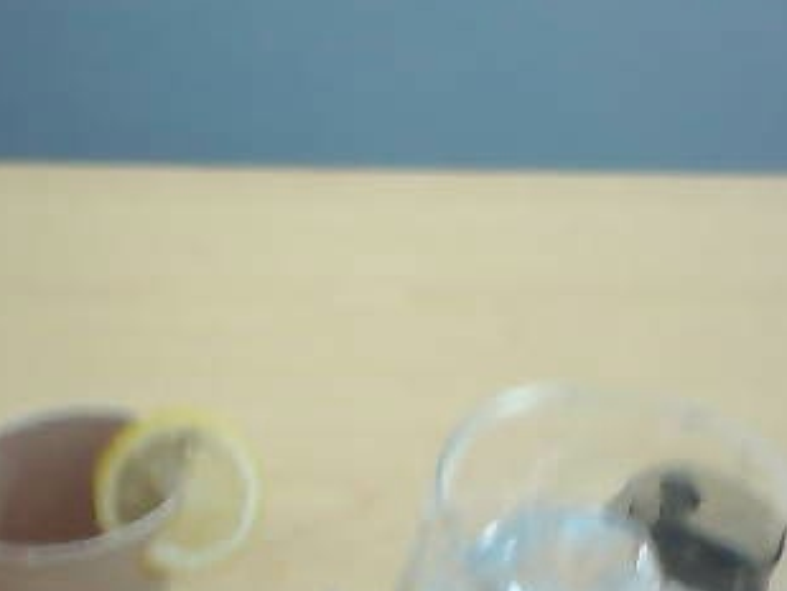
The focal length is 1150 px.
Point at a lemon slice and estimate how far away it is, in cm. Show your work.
Position in the image: (192, 454)
Edges: (95, 490), (258, 490)
Apparent span = 258 - 95 = 163 px
Actual span ≈ 5.0 cm
Distance = focal length · actual span / apparent span = 1150 · 5.0 / 163 = 35.3 cm
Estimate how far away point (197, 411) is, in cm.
55.6
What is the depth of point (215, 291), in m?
0.66
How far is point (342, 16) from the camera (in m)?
1.78
